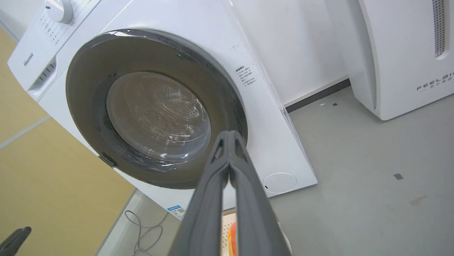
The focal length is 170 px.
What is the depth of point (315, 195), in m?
0.589
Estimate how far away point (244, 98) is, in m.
0.429
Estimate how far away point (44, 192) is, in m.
0.824
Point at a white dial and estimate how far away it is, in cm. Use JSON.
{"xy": [58, 10], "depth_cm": 36.1}
